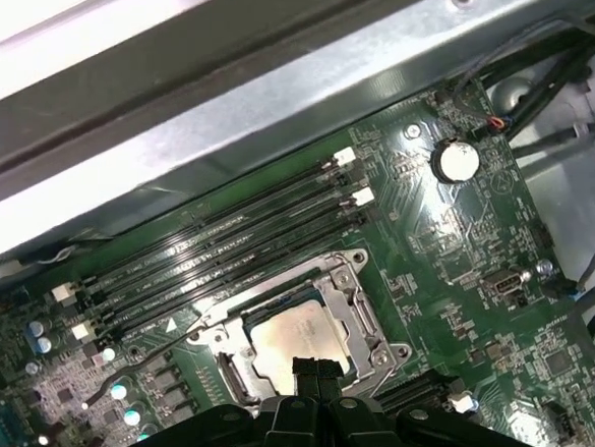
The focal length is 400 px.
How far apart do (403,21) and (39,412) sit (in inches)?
9.90

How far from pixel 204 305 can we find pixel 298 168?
86mm

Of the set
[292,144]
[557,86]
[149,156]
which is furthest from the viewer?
[557,86]

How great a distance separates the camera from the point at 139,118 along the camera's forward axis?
5.6cm

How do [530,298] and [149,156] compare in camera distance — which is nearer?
[149,156]

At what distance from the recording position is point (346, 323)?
20.7 cm

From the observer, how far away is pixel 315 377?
5.58 inches

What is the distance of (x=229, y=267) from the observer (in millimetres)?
208

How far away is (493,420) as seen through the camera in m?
0.221

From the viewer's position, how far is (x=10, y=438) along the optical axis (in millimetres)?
205

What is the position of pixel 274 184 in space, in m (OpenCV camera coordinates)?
(-0.012, -0.020, 0.206)

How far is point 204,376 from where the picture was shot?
212mm

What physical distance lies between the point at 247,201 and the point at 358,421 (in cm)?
12.6

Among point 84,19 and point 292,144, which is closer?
point 292,144

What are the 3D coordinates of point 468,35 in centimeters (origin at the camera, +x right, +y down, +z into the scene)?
(2.5, -2.8, 6.0)

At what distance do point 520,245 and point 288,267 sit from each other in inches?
4.93

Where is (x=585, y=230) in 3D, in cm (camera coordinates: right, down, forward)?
(16.6, 0.4, 23.1)

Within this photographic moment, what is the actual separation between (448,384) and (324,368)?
8.7cm

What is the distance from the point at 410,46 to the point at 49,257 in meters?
0.181

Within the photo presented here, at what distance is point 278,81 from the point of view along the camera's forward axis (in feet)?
0.188

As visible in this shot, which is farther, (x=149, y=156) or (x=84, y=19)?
(x=84, y=19)

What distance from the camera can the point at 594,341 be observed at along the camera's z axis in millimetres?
234

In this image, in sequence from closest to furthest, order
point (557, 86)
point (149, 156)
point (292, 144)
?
point (149, 156)
point (292, 144)
point (557, 86)
